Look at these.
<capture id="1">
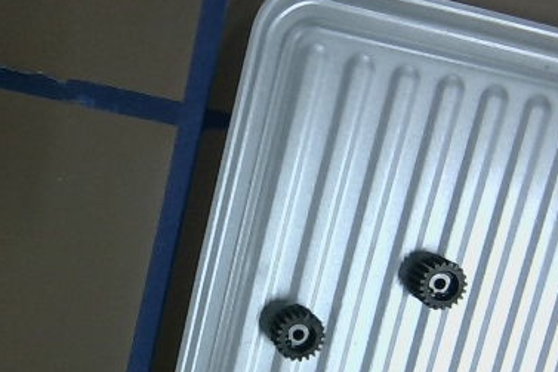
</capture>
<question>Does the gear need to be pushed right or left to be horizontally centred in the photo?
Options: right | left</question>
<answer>left</answer>
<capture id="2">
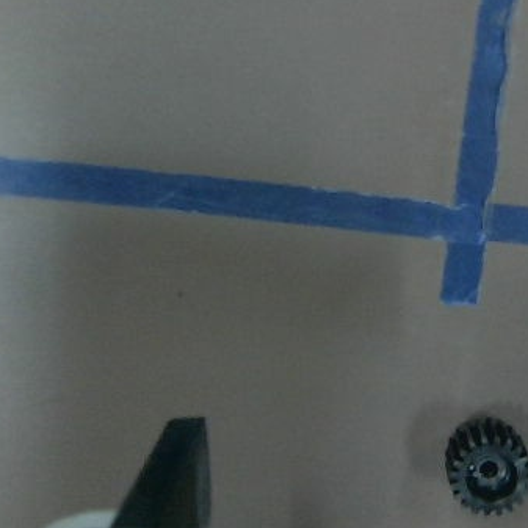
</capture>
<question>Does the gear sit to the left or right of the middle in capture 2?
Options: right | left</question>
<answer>right</answer>
